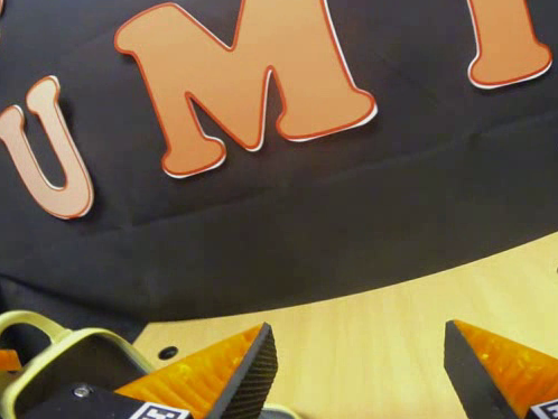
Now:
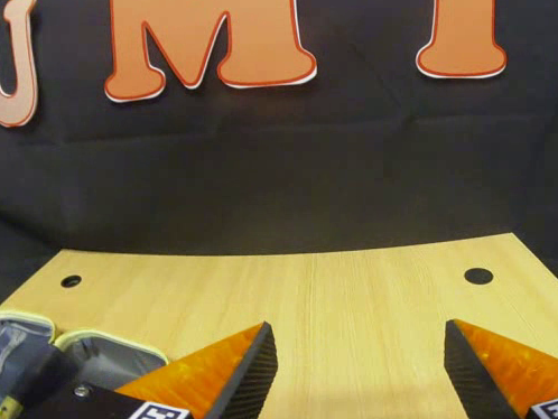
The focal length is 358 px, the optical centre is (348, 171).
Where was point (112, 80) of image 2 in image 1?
[168, 156]
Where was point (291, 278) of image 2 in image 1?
[389, 310]
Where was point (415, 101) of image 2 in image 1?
[475, 115]
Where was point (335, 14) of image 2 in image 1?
[379, 46]
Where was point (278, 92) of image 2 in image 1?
[343, 136]
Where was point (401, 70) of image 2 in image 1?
[456, 88]
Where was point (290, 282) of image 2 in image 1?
[389, 314]
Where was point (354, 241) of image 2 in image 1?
[447, 262]
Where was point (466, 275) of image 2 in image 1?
out of view
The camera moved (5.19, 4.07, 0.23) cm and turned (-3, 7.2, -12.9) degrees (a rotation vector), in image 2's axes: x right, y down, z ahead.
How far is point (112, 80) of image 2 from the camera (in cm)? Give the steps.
In image 1: (168, 156)
Lens distortion: too large to triangulate
Depth by eye ≈ 48.6 cm
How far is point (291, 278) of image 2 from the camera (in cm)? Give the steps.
In image 1: (389, 310)
Lens distortion: too large to triangulate
Depth by eye ≈ 62.2 cm
